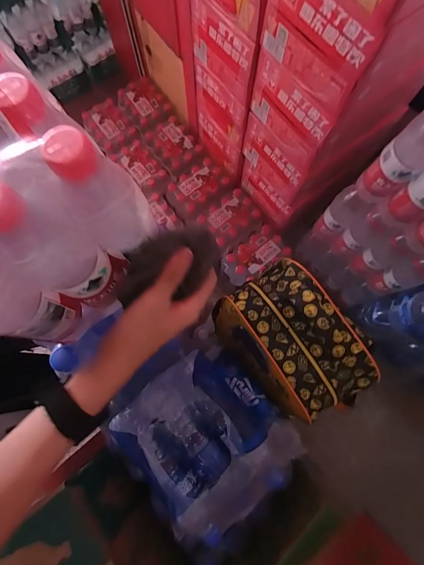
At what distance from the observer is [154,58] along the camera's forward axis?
117.8cm

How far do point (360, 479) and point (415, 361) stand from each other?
0.45 metres

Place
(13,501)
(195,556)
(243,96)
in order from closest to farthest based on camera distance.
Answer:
(13,501) → (195,556) → (243,96)

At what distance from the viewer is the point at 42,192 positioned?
20.3 centimetres

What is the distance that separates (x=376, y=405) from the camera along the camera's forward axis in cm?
126.1

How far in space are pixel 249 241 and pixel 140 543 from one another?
0.91 metres

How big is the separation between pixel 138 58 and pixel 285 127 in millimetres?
882

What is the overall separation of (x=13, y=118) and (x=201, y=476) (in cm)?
49.7

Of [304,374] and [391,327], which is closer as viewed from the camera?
[304,374]

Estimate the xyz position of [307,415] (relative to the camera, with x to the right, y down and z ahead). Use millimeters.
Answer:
(157, 219, 499)

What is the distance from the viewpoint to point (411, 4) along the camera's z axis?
1.522 ft

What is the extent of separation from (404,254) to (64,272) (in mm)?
855

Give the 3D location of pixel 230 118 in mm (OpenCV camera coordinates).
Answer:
(59, -533, 984)

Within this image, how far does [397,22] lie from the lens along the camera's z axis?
474 mm

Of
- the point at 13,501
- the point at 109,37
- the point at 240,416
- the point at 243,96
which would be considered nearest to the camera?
the point at 13,501

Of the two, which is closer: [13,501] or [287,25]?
[13,501]

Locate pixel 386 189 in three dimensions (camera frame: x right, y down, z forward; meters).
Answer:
(0.394, -0.210, 0.685)

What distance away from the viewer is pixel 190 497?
1.428 ft

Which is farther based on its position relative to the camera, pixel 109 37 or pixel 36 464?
pixel 109 37

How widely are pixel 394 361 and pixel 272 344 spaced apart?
0.87 metres

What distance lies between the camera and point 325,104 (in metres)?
0.66

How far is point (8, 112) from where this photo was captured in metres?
0.20

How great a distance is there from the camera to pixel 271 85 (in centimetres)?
75.6
